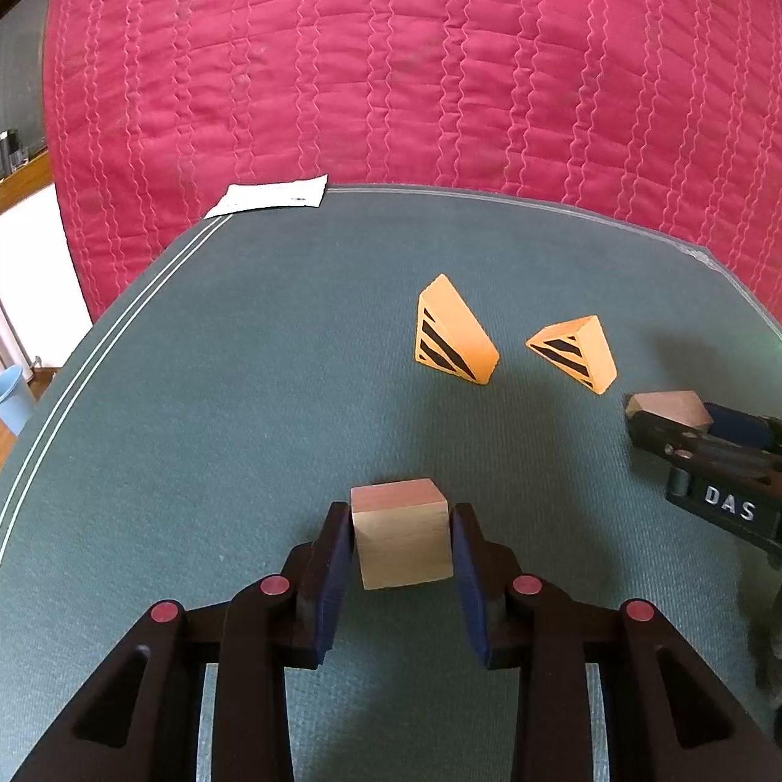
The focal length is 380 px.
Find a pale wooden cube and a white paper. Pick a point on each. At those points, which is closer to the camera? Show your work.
Pale wooden cube: pixel (402, 535), depth: about 11.4 cm
White paper: pixel (270, 198), depth: about 39.8 cm
Comparison: 11.4 < 39.8
Answer: pale wooden cube
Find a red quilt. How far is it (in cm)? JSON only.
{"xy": [433, 92], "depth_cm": 38.0}
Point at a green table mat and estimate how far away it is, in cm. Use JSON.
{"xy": [206, 425], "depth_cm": 17.5}
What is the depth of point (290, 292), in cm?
25.9
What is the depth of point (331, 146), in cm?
43.4
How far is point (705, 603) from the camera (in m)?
0.12
